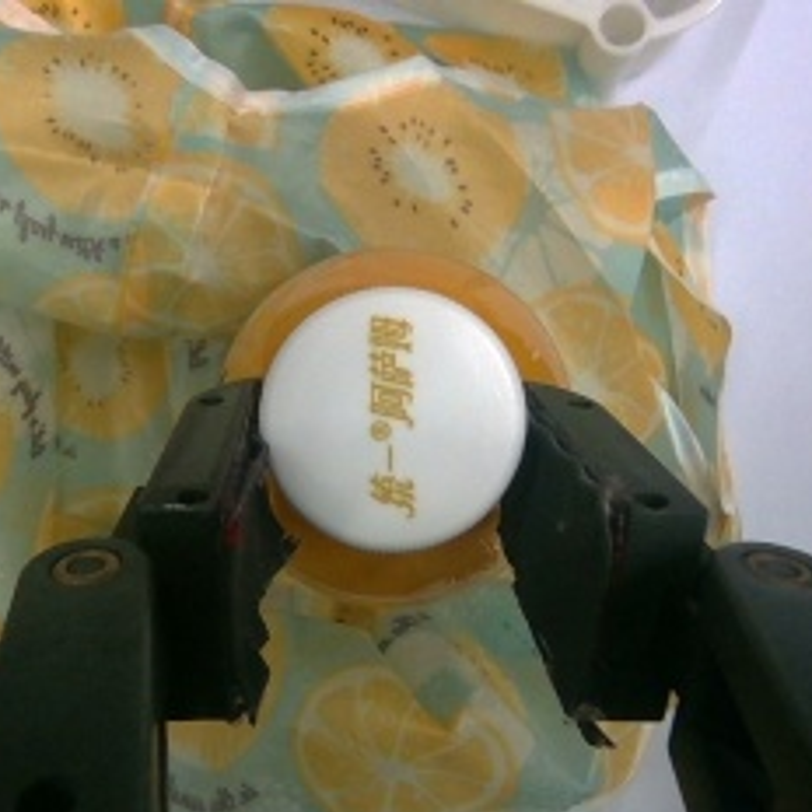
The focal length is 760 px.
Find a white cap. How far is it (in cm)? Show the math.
Pixel: (393, 393)
Endpoints: (301, 325), (484, 508)
Apparent span = sqrt((484 - 301)^2 + (508 - 325)^2) = 259 px
Actual span ≈ 3.1 cm
Depth = focal length * actual span / apparent span = 760 * 3.1 / 259 = 9.1 cm
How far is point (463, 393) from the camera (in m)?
0.089
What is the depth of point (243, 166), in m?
0.176
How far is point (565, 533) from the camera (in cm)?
8.3
